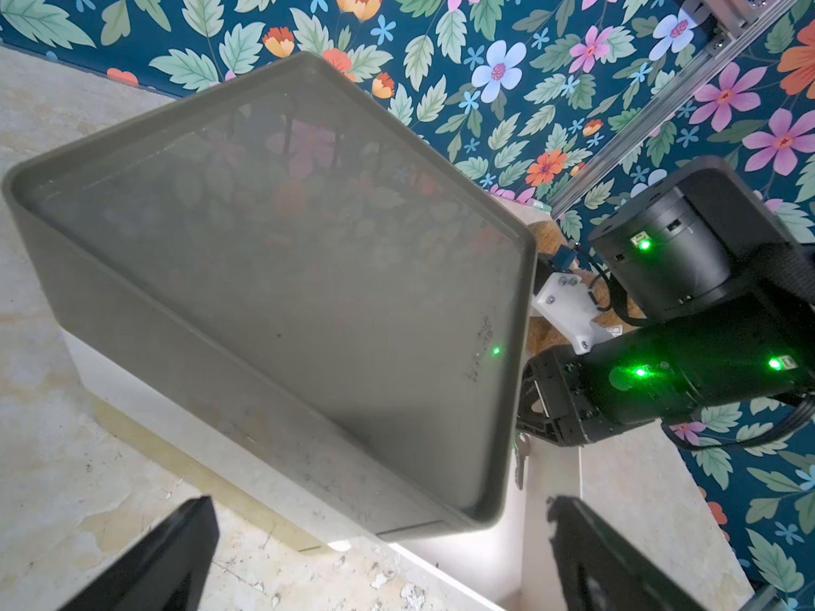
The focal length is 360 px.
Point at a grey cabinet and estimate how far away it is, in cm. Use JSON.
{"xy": [282, 257], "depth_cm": 15.4}
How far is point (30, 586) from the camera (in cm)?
21.2
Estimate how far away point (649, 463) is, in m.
0.552
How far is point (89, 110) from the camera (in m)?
0.396
